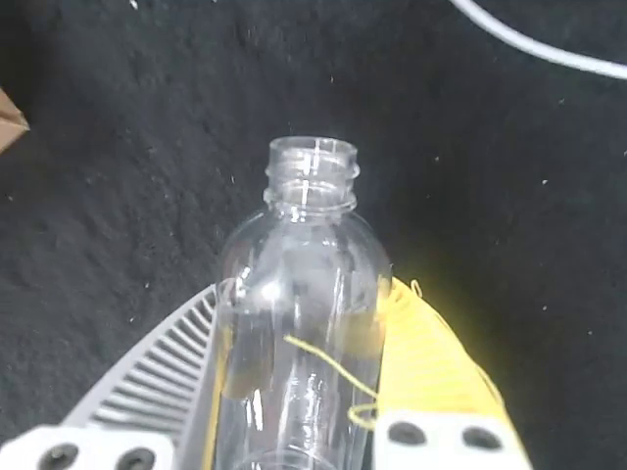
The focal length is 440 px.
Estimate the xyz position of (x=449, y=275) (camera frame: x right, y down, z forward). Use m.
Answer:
(0.053, 0.017, 0.159)

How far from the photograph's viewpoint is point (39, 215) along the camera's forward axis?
160 millimetres

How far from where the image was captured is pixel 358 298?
4.22 inches

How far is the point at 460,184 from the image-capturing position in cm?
15.8

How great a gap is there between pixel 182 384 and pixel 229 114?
9.8 centimetres

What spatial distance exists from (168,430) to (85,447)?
0.014m

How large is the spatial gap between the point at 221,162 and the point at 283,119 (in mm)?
26

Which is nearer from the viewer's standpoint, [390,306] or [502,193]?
[390,306]

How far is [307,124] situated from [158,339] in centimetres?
9.0

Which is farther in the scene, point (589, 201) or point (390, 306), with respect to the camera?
point (589, 201)

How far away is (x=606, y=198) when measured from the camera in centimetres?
15.7

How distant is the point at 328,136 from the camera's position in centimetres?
15.6

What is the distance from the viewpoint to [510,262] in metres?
0.159

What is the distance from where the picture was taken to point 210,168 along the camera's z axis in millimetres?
158

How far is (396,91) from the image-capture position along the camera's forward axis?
0.155 meters

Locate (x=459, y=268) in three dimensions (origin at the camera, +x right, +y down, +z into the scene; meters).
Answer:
(0.056, 0.014, 0.159)

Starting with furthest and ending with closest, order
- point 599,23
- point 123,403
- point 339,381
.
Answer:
point 599,23 > point 339,381 > point 123,403

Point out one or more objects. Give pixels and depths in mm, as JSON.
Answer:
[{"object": "uncapped bottle", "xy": [306, 236], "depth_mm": 110}]
